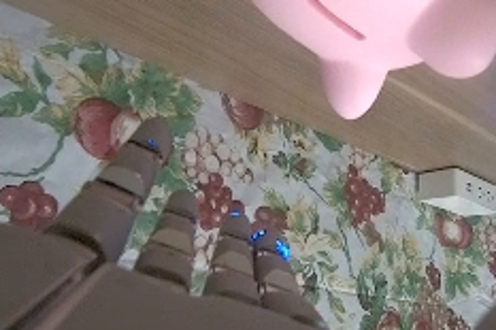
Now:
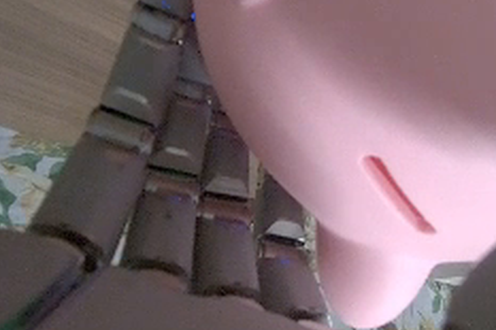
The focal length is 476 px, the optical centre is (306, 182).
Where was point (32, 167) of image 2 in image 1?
[66, 55]
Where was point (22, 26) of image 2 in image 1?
out of view
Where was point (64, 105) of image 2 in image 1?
out of view
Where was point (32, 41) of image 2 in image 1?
out of view
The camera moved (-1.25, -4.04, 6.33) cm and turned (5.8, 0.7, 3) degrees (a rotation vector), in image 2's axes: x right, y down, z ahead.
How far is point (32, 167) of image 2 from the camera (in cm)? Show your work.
In image 1: (66, 55)
Lens distortion: small, but non-square pixels can throw off triangulation
Depth: about 38.4 cm
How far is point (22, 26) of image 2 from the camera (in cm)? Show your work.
In image 1: out of view, so can't triangulate
Depth: about 26.5 cm
